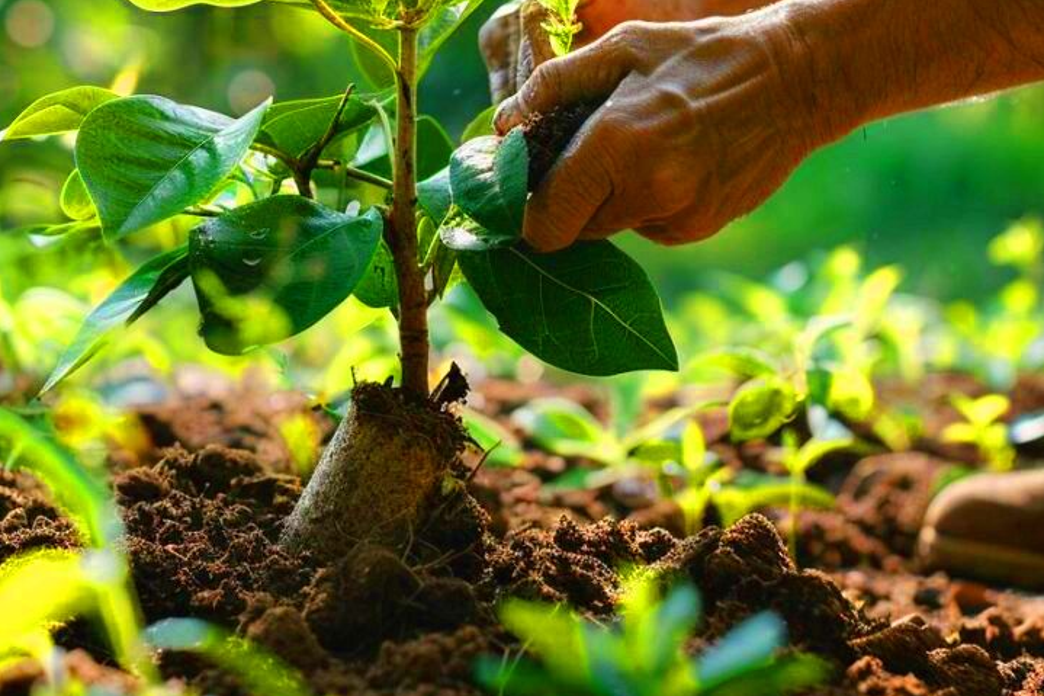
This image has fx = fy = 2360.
Question: Length of the straight line joining the plant stem located at 408,225 and the young tree located at 318,148 (inches)?
Answer: roughly 2.1 in

Question: How wide do my fingers need to spread to hold the plant stem located at 408,225 (inches)?
Answer: roughly 0.5 in

Question: the depth at the young tree (inches)?
Answer: roughly 41.0 in

